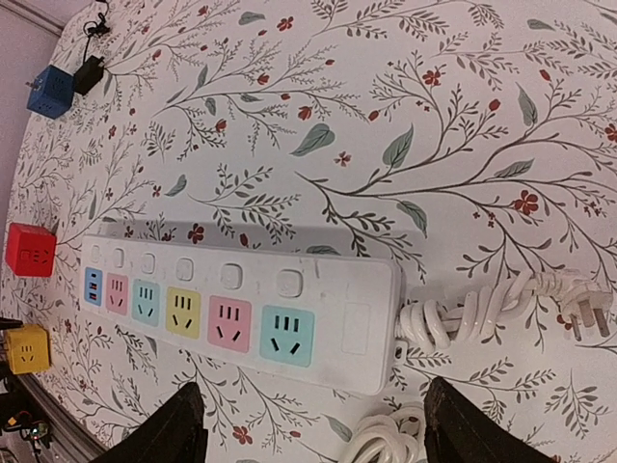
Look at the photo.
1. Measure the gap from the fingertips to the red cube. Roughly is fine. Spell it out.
Four hundred thirty millimetres.
